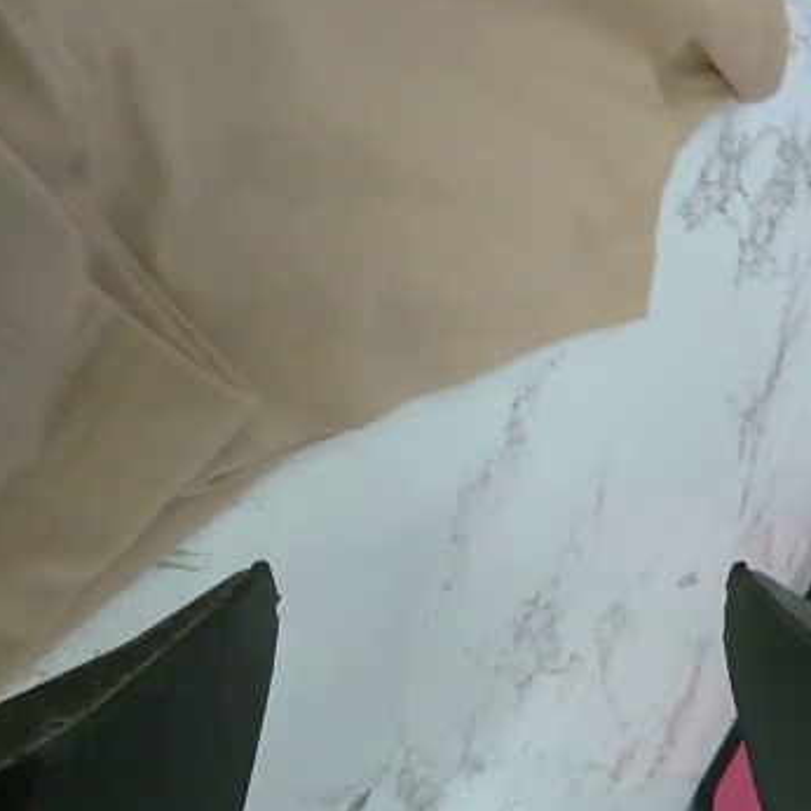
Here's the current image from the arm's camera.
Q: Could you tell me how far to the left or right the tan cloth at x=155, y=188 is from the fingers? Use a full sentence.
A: The off-center distance of the tan cloth at x=155, y=188 from the gripper centerline is 62 millimetres left.
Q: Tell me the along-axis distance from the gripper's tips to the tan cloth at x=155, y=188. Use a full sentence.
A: Only counting the approach direction, the tan cloth at x=155, y=188 is forward of the fingertip plane by 66 millimetres.
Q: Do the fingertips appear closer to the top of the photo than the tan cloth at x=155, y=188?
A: No.
